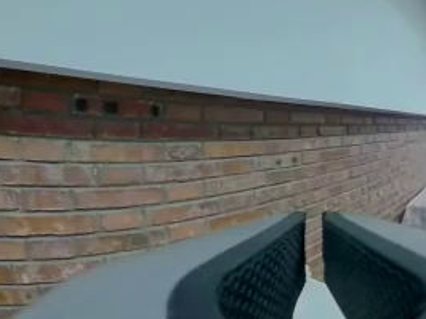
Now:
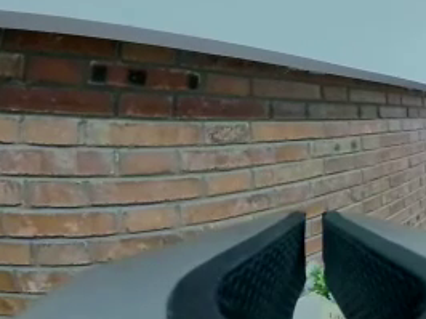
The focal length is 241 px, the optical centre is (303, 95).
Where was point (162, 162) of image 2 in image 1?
[131, 175]
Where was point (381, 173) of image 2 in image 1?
[322, 184]
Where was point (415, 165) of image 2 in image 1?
[357, 176]
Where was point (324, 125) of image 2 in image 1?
[267, 144]
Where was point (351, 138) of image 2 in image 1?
[292, 154]
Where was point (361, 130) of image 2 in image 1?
[301, 147]
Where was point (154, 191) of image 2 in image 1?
[125, 198]
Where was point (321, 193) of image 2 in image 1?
[264, 200]
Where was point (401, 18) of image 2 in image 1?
[336, 50]
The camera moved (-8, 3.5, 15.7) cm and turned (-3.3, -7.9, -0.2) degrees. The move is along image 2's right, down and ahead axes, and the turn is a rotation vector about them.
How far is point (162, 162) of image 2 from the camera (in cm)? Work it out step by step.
Match in image 1: (131, 175)
Lens distortion: too large to triangulate
Estimated depth ~ 45.6 cm
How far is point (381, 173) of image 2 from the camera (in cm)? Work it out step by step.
Match in image 1: (322, 184)
Lens distortion: too large to triangulate
Estimated depth ~ 91.9 cm
